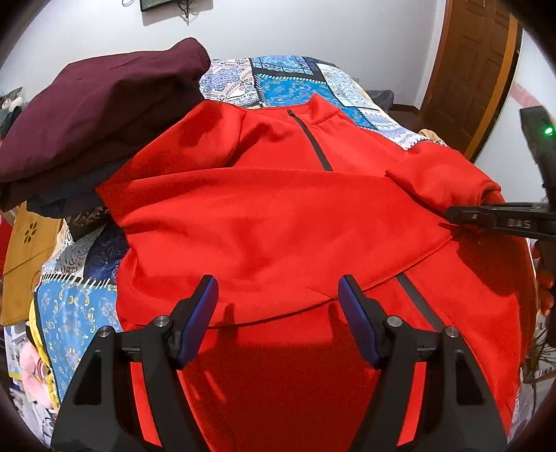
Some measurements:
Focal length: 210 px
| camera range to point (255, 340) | 14 cm |
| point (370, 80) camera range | 133 cm |
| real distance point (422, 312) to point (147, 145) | 29 cm |
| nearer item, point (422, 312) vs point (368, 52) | point (422, 312) |
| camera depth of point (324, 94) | 50 cm |
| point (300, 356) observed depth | 13 cm |
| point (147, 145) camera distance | 17 cm |
